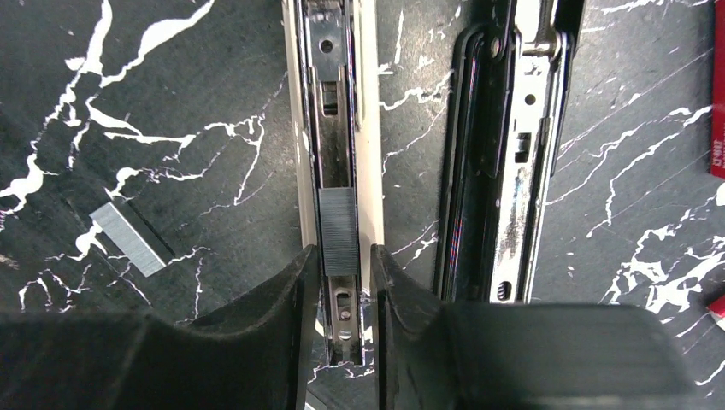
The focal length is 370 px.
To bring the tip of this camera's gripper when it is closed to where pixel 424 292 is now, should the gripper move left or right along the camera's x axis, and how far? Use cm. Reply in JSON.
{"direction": "right", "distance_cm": 2.3}

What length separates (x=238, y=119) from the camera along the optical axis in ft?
0.484

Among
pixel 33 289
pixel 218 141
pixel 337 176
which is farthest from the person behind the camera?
pixel 33 289

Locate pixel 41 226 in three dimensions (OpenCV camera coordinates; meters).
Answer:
(-0.146, 0.008, 0.166)

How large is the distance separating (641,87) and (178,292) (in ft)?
0.717

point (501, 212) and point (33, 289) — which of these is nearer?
point (501, 212)

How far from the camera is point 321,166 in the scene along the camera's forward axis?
0.127m

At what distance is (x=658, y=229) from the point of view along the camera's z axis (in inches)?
6.43

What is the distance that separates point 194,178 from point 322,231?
0.065 m

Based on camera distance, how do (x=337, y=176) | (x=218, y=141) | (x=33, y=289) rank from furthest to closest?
(x=33, y=289) → (x=218, y=141) → (x=337, y=176)

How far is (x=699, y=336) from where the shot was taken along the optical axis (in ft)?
0.606

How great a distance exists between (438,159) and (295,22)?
0.245 ft

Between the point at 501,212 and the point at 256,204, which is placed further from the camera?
the point at 256,204

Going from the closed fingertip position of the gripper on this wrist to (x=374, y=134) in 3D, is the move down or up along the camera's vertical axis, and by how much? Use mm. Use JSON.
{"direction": "up", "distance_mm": 45}

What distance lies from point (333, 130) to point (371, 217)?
0.039 metres

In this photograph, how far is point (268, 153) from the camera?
153 millimetres

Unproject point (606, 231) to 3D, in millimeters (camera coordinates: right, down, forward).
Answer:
(109, 10, 164)

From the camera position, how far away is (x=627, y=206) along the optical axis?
0.524 ft

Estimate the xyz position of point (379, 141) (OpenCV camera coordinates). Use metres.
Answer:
(0.006, -0.026, 0.144)

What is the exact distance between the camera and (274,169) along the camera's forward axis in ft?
0.509

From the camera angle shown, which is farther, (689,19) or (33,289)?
(33,289)

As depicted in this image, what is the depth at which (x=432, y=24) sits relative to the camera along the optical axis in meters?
0.134

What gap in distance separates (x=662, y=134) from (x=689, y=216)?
0.042 m

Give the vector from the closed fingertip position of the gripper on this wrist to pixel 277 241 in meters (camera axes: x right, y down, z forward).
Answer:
(-0.031, -0.003, 0.018)

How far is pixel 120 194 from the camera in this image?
160 millimetres

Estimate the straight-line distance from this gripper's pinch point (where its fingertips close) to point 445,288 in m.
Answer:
0.052

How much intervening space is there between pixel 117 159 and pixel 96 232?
39mm
